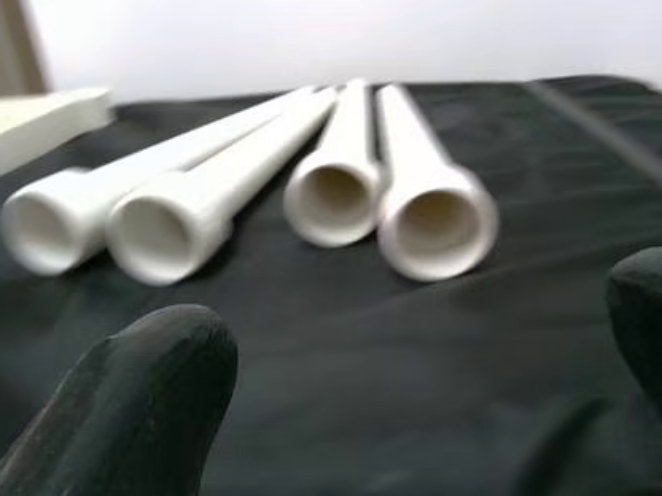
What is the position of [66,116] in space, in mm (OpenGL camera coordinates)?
(-264, 131, -657)

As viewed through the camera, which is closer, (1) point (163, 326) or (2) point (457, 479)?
(1) point (163, 326)

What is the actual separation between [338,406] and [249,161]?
0.212 m

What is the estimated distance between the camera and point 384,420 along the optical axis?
0.704 feet

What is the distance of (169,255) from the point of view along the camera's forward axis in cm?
31.5

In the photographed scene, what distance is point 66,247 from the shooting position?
32.6 centimetres

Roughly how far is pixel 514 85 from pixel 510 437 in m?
0.575

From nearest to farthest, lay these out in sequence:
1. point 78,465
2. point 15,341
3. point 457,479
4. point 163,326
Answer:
point 78,465
point 163,326
point 457,479
point 15,341

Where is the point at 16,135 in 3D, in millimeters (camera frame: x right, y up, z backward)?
(-267, 95, -559)

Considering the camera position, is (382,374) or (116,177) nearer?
(382,374)

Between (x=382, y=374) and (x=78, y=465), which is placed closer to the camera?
(x=78, y=465)

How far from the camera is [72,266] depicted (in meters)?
0.325

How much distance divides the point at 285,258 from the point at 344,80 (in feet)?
1.455

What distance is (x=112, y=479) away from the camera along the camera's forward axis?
6.4cm

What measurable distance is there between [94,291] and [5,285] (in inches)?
2.11

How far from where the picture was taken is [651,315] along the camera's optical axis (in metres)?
0.085

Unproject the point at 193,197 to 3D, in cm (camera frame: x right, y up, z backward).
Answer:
(-6.6, 2.4, -31.3)

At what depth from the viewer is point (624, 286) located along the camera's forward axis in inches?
3.68

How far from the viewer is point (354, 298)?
0.295 metres

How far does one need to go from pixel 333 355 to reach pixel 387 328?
1.16 inches

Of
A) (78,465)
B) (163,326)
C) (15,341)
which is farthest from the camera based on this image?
(15,341)

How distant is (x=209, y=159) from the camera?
1.332 feet

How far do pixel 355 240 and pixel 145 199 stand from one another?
112 millimetres
